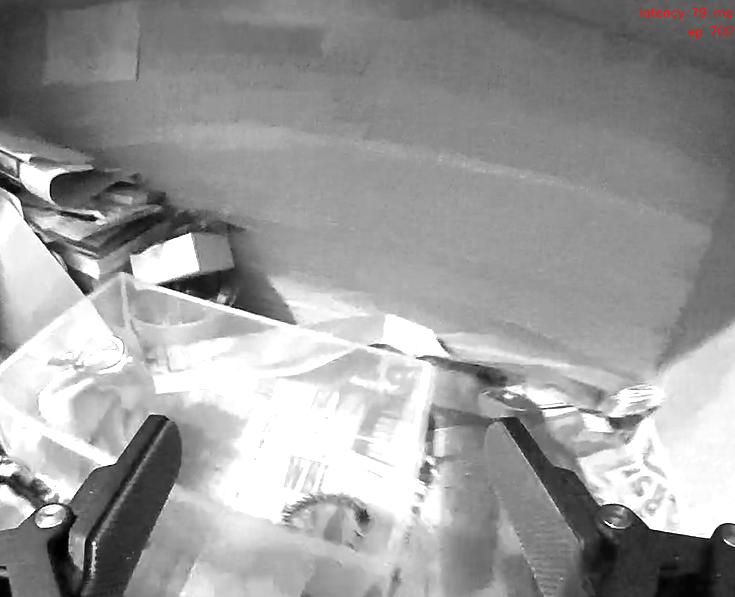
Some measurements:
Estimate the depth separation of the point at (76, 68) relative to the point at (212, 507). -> approx. 18.7 centimetres
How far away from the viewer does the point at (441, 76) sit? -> approx. 31.8 centimetres
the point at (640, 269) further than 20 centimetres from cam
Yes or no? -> yes
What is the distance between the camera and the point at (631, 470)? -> approx. 33.3 centimetres
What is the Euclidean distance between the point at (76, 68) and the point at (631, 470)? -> approx. 68.1 centimetres
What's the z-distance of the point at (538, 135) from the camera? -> approx. 32.0 centimetres
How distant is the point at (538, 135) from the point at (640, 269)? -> approx. 14.6 centimetres
